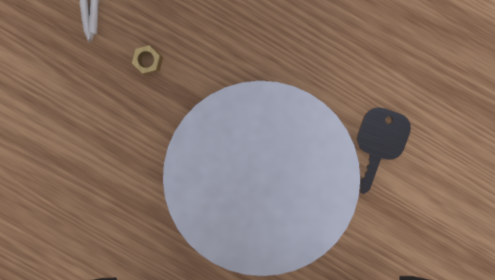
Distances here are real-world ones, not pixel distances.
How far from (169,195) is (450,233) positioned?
15.1cm

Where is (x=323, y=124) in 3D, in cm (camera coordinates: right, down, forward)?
(4.0, -0.8, 21.5)

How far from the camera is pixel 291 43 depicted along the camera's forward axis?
0.711 ft

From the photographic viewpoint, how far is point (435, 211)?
217mm

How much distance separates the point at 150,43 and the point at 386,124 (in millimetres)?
131

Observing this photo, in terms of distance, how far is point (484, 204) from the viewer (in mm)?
214

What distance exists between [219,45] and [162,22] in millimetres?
33

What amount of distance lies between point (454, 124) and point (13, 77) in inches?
9.24

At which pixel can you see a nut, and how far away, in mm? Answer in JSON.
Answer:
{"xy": [139, 58], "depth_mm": 220}

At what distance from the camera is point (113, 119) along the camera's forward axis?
0.229m

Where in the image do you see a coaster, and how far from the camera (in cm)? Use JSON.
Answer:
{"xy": [262, 178], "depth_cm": 22.0}

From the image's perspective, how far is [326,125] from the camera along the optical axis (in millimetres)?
215

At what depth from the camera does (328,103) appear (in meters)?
0.218

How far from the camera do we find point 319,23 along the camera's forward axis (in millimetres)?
215

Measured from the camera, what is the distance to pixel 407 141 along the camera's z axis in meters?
0.215

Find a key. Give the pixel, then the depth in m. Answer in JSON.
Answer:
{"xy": [381, 140], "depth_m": 0.214}

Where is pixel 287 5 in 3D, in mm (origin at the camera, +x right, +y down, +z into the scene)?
(21, -70, 215)
